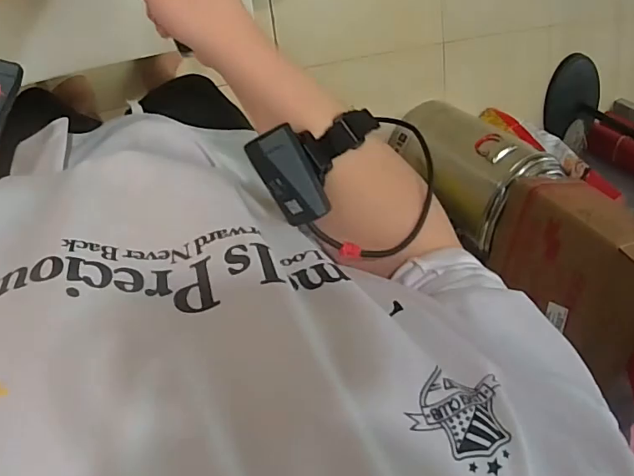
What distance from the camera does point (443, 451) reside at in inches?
7.83

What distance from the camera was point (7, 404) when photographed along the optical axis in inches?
6.69

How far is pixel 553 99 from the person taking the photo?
6.927 ft

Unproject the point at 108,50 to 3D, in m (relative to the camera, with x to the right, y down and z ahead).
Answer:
(-0.198, -0.184, 0.446)

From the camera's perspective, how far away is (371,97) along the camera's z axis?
165.0 cm

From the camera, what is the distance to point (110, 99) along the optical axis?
1158 millimetres

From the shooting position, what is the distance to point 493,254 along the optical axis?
1.318 m

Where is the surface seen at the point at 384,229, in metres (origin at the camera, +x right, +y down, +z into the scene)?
(0.051, -0.006, 0.385)

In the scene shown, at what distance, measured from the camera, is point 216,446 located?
180mm

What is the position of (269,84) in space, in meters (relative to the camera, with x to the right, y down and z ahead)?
(-0.032, -0.111, 0.363)

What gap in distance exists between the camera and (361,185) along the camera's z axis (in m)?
0.380

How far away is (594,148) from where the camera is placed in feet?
7.092
